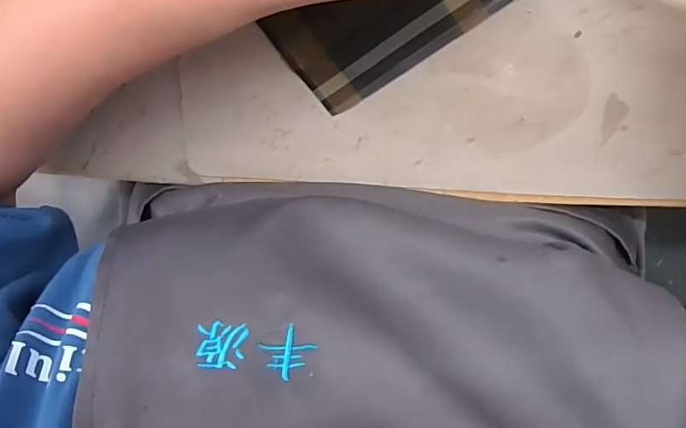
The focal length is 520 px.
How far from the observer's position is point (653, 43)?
8.01 inches

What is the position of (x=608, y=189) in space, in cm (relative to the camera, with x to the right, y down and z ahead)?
(13.5, -1.1, 24.3)

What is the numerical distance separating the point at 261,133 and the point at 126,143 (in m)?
0.075

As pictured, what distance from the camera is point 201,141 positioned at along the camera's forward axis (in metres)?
0.252

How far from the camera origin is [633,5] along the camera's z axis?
19.6 centimetres

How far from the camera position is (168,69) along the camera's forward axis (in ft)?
0.763

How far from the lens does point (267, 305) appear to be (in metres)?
0.172

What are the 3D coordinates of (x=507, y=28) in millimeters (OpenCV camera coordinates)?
(70, -81, 209)

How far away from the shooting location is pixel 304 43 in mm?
222

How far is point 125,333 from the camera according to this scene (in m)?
0.161

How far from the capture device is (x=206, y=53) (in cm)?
22.9

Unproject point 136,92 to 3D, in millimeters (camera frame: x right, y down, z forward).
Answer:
(-103, -57, 239)

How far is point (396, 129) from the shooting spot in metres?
0.240
